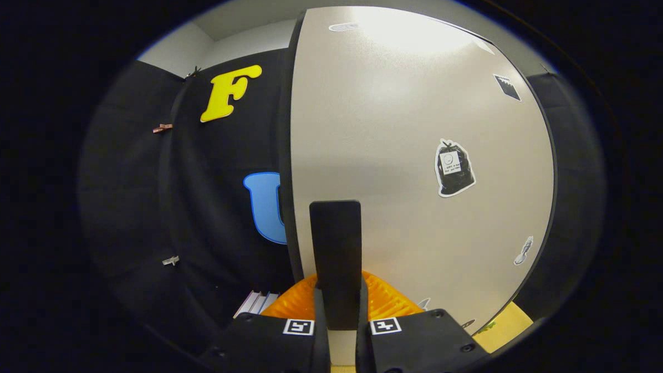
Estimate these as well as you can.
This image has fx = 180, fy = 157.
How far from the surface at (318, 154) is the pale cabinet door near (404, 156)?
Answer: My estimate is 7.2 centimeters.
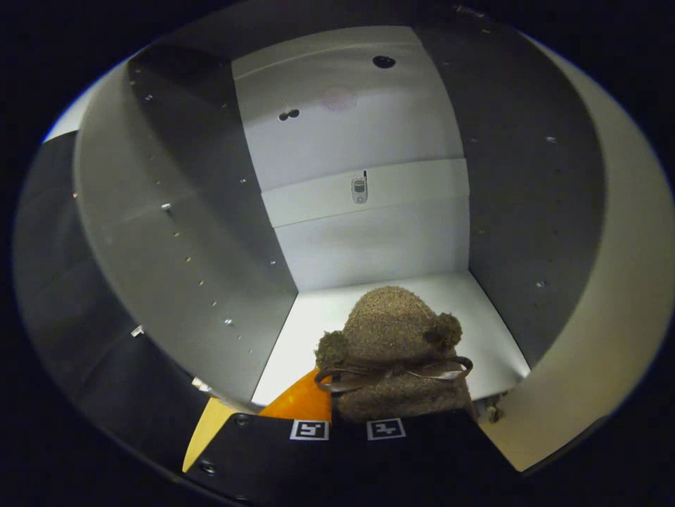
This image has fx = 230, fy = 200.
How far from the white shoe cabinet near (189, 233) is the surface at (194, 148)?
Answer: My estimate is 12.0 centimeters.
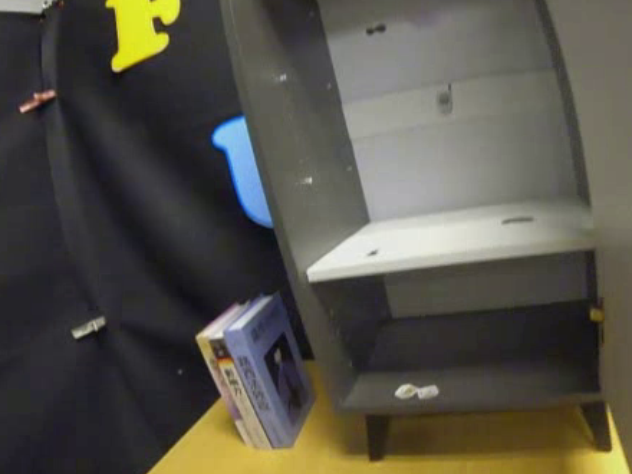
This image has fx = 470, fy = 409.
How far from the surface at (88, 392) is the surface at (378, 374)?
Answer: My estimate is 71.0 centimeters.
